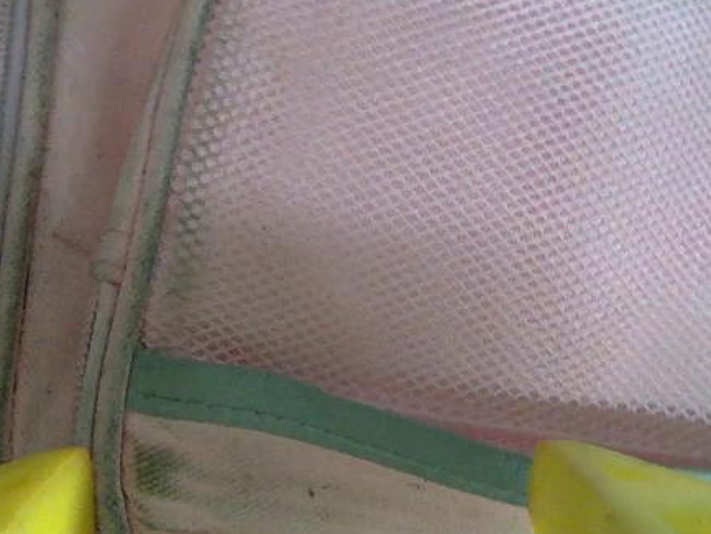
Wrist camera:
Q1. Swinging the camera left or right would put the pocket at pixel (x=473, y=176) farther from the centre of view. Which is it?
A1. left

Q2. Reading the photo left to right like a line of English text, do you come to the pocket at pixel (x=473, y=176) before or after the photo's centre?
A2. after

